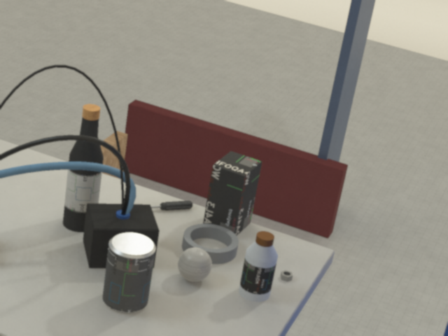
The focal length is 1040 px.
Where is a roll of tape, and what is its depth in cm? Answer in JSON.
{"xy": [213, 234], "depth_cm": 190.4}
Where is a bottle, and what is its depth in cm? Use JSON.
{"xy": [259, 268], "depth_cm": 171.5}
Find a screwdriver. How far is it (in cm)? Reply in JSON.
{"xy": [174, 205], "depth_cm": 197.5}
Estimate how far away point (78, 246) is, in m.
1.81
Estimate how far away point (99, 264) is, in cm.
175.6
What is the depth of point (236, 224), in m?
1.90
